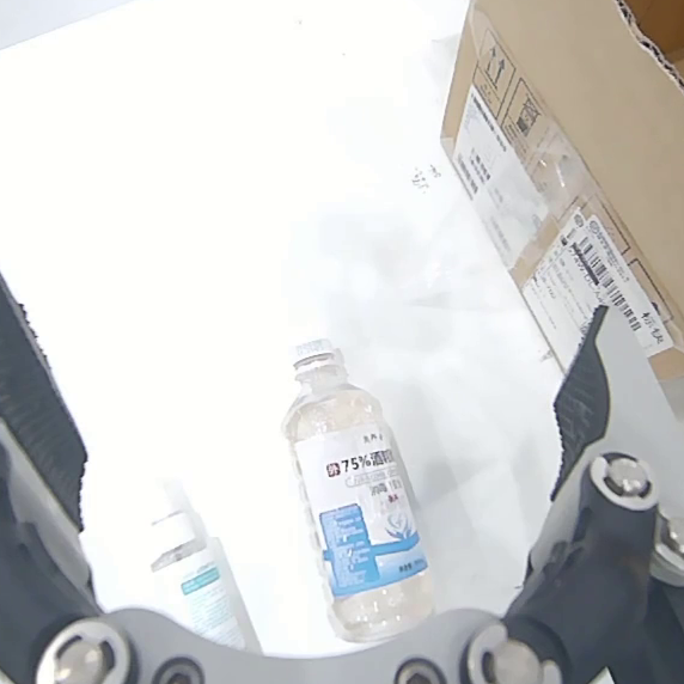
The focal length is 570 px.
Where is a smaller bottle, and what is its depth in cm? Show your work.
Pixel: (196, 587)
Edge pixels: (158, 586), (222, 559)
Size in the image = sqrt((222 - 158)**2 + (586 - 559)**2) = 69 px
Physical size ~ 4.3 cm
Depth = focal length * physical size / size in the image = 570 * 4.3 / 69 = 35.5 cm
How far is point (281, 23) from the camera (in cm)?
52.5
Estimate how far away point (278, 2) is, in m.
0.533
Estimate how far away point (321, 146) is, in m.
0.482
